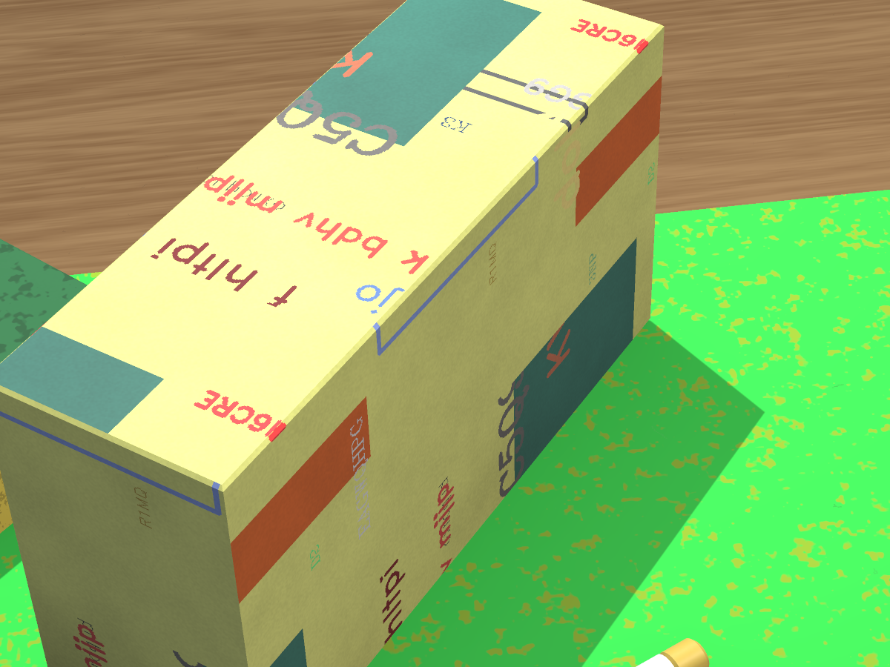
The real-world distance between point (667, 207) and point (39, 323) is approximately 64 inches.
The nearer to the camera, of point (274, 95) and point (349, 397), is point (349, 397).
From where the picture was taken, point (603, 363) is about 21 inches away.
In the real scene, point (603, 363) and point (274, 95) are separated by 69 inches, point to point.
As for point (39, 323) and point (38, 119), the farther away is point (38, 119).
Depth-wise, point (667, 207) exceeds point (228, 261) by 65 inches.
